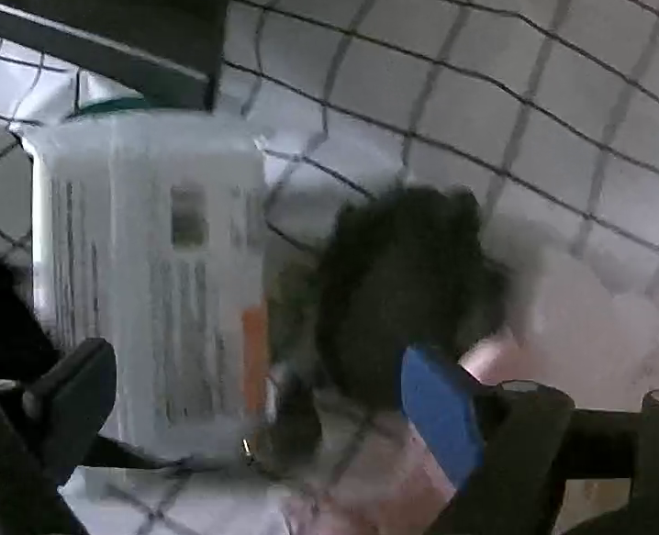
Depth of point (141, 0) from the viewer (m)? 0.265 m
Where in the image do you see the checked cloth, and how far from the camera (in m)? (569, 86), 0.332 m
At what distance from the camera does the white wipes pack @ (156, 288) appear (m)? 0.223 m
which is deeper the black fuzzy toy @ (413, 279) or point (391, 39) point (391, 39)
